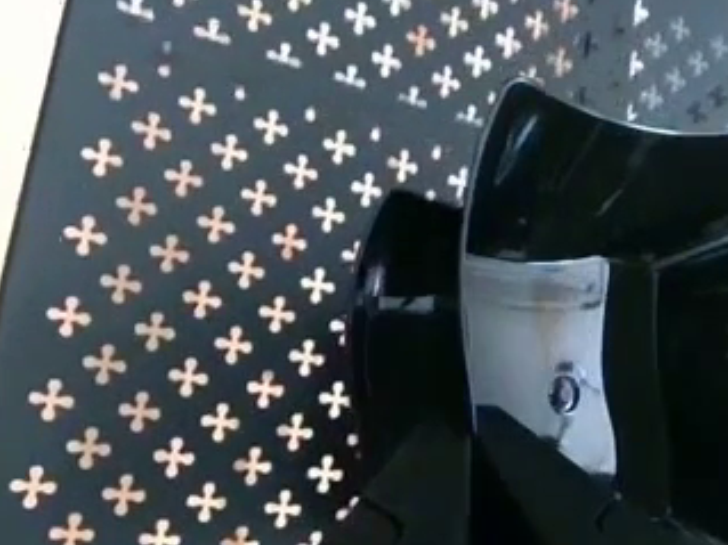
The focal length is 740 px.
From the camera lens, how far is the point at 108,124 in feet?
0.50

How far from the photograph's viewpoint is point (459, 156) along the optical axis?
7.14 inches

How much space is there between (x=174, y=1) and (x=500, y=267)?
0.292 ft

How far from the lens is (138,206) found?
0.497ft

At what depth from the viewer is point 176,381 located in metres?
0.15

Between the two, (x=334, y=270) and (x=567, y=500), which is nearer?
(x=567, y=500)

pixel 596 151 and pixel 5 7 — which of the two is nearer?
pixel 596 151

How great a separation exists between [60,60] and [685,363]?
0.14 m

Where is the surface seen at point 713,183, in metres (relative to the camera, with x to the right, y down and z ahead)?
(0.071, -0.018, 0.146)

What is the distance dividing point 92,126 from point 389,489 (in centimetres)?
10.7

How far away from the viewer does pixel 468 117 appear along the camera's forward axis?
18.4cm

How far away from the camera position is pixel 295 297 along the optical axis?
6.33 inches

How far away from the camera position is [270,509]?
0.15 meters

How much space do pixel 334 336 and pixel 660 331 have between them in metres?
0.07

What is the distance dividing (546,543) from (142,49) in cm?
13.1

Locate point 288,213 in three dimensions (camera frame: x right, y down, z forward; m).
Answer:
(-0.016, -0.013, 0.163)

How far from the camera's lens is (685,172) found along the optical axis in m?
0.15

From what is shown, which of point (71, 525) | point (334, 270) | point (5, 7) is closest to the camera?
point (71, 525)

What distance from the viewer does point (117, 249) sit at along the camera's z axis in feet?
0.49

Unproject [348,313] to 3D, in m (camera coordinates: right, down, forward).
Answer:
(-0.003, 0.009, 0.158)

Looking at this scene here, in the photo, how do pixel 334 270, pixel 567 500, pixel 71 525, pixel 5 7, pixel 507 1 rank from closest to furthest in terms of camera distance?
pixel 567 500 < pixel 71 525 < pixel 334 270 < pixel 507 1 < pixel 5 7

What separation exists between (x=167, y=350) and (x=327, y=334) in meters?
0.03
